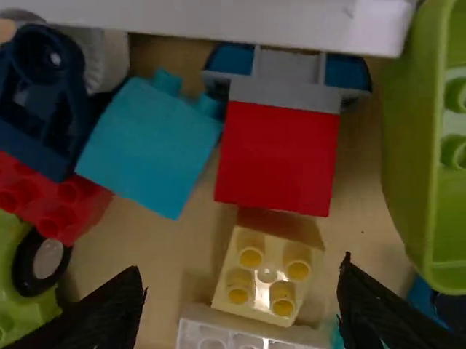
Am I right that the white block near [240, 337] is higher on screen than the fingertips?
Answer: no
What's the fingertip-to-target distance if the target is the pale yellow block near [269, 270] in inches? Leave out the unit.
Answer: 0.5
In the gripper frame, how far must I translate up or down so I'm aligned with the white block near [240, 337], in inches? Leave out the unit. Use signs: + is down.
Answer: +1.8
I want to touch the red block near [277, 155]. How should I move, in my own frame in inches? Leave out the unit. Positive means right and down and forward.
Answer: (+0.4, -1.7, +0.2)
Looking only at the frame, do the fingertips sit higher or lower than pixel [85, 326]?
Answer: higher
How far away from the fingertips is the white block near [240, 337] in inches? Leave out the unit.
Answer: 1.9
